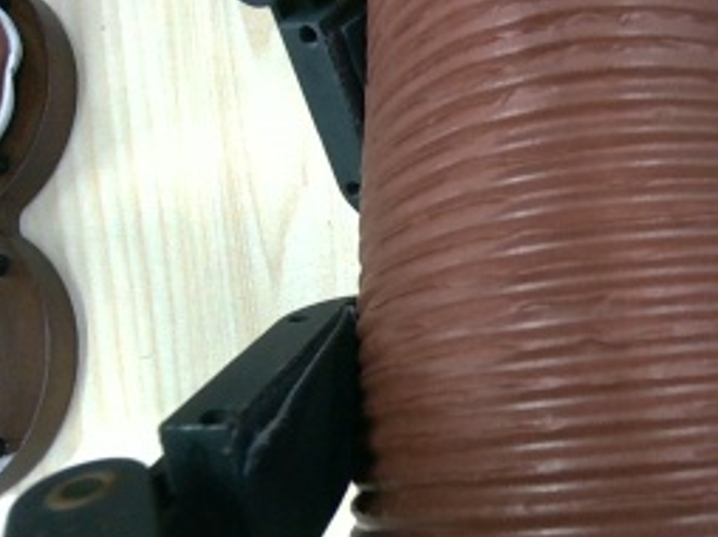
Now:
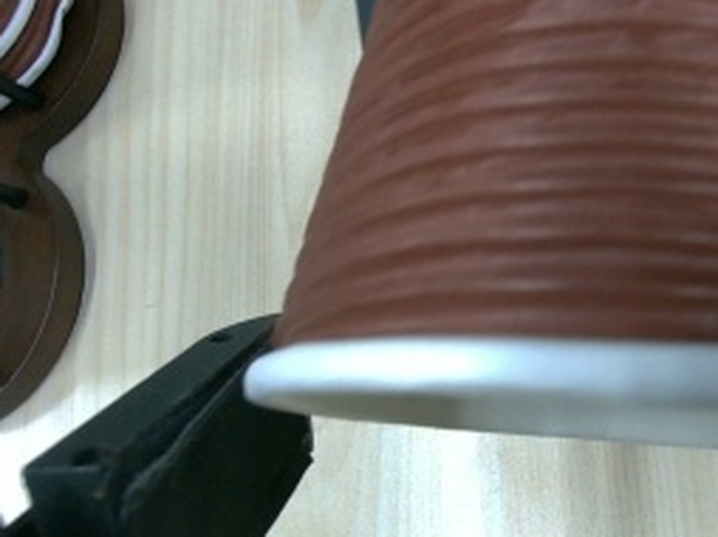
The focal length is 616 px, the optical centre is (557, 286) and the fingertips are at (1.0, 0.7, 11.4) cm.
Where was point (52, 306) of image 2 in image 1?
[49, 369]
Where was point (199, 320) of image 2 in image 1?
[194, 366]
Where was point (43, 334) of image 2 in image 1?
[46, 397]
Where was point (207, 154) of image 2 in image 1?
[178, 199]
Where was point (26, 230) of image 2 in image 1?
[12, 296]
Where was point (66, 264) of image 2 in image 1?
[56, 326]
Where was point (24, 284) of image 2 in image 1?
[19, 350]
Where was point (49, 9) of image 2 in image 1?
out of view
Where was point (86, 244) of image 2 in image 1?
[74, 302]
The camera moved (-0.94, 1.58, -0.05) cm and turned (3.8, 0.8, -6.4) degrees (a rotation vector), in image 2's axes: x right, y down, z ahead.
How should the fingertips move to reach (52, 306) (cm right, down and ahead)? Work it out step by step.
In image 1: (49, 369)
Lens distortion: small
With the camera's turn undone = (49, 369) rotated by (-3.8, -0.8, 6.4) degrees = (22, 353)
Disparity in y = 353 − 306 = 47 px
Pixels from centre = 353 − 286 = 67 px
Depth = (focal length × move down − pixels from centre × move ahead) ÷ disparity = (616 × 1.58 − 67 × (-0.05)) ÷ 47 = (973.28 − (-3.35)) ÷ 47 = 976.63 ÷ 47 = 20.8 cm
Right of the camera ≈ -17.3 cm
Down from the camera ≈ 0.7 cm
From the fingertips = (right, down, depth) − fingertips = (-17.3, 0.7, 20.8) − (1.0, 0.7, 11.4) = (-18.3, 0.0, 9.4) cm
Between the fingers? no
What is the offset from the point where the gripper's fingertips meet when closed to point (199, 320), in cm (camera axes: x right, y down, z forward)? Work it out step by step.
In image 1: (194, 366)
Lens distortion: small
With the camera's turn undone = (194, 366) rotated by (-3.8, -0.8, 6.4) degrees = (170, 366)
Disparity in y = 366 − 320 = 46 px
Pixels from centre = 366 − 286 = 80 px
Depth = (focal length × move down − pixels from centre × move ahead) ÷ disparity = (616 × 1.58 − 80 × (-0.05)) ÷ 46 = (973.28 − (-4)) ÷ 46 = 977.28 ÷ 46 = 21.2 cm
Right of the camera = (x − centre x) × depth ÷ focal length = (199 − 557) × 21.2 ÷ 616 = -12.3 cm
Down from the camera = (y − centre y) × depth ÷ focal length = (320 − 286) × 21.2 ÷ 616 = 1.2 cm
From the fingertips = (right, down, depth) − fingertips = (-12.3, 1.2, 21.2) − (1.0, 0.7, 11.4) = (-13.3, 0.5, 9.8) cm
Between the fingers? no
